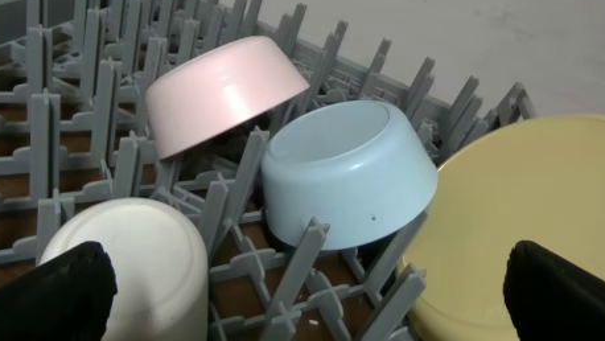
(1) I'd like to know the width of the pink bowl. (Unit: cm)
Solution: The physical width of the pink bowl comes out to 5 centimetres.
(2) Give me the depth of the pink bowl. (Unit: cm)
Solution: Looking through the camera, the pink bowl is about 26 centimetres away.
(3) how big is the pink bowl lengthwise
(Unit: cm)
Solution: Lengthwise, the pink bowl comes in at around 10 centimetres.
